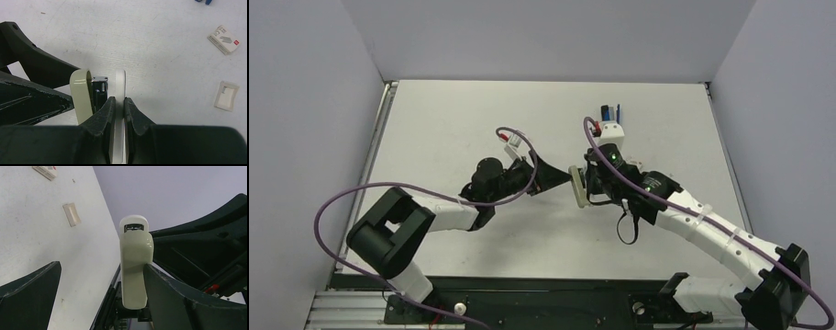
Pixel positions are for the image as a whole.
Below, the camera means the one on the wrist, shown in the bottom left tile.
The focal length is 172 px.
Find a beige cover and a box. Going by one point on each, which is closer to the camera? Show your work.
Beige cover: pixel (134, 267), depth ≈ 14.9 cm
Box: pixel (44, 166), depth ≈ 33.5 cm
Comparison: 14.9 < 33.5
Answer: beige cover
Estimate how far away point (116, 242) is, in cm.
65.7
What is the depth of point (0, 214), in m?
0.246
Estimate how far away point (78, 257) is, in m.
0.404
